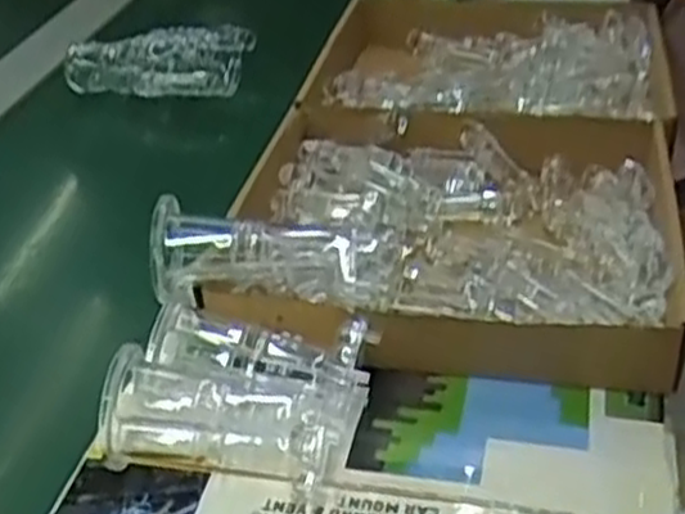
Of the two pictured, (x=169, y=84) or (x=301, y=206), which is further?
(x=169, y=84)

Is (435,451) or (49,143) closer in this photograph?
(435,451)

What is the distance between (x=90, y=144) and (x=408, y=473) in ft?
2.161

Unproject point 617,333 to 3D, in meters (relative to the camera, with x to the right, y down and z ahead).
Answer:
(0.159, 0.044, 0.560)

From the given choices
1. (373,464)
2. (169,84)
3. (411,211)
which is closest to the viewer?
(373,464)

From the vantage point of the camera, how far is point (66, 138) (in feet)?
3.538

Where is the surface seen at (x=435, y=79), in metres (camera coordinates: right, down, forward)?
(0.093, -0.179, 0.961)

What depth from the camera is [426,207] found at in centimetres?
74.9

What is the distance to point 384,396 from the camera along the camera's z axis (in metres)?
0.598

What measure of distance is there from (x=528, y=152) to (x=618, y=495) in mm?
359

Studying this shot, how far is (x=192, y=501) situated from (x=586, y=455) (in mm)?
226

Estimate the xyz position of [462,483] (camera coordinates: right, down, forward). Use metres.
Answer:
(0.066, 0.126, 0.540)

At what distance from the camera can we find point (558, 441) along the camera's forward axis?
0.561 meters

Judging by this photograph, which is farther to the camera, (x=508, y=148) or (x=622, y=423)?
(x=508, y=148)

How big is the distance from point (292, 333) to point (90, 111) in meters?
0.547

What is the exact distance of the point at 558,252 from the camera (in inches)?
26.51

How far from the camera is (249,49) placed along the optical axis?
1.071 m

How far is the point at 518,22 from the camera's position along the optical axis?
3.288ft

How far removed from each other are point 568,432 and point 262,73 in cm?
64.0

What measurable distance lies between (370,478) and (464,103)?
0.402 m

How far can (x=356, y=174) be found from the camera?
752mm

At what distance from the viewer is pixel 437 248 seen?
695 millimetres

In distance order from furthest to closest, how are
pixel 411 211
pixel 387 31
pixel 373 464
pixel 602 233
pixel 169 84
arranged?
pixel 387 31, pixel 169 84, pixel 411 211, pixel 602 233, pixel 373 464
